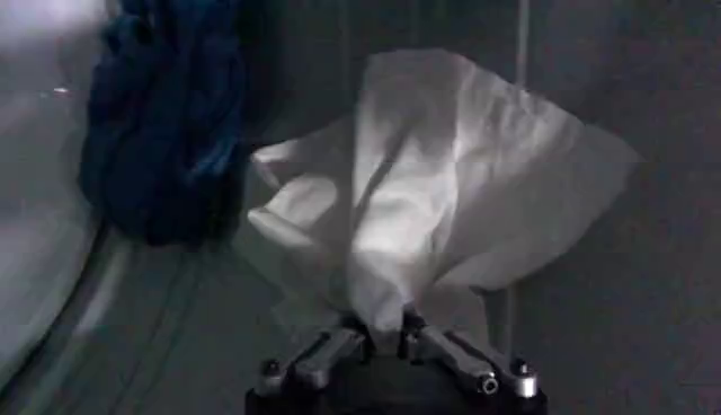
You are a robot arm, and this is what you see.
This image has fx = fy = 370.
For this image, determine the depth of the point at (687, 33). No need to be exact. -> 269 mm
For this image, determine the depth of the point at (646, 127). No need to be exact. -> 264 mm
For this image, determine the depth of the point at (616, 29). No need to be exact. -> 293 mm
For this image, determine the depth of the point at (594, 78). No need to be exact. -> 290 mm
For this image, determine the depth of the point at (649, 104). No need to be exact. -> 268 mm
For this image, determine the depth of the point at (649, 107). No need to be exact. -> 267 mm
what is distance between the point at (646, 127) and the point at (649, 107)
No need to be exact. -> 16 mm
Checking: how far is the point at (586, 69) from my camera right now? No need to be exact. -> 294 mm
